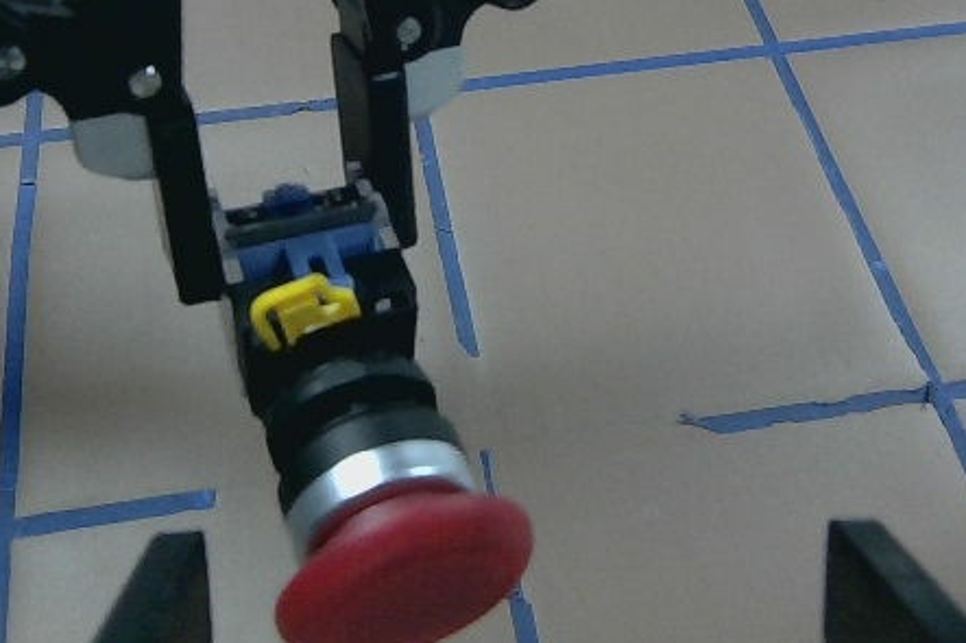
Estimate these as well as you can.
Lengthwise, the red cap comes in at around 4cm.
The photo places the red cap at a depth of 16cm.
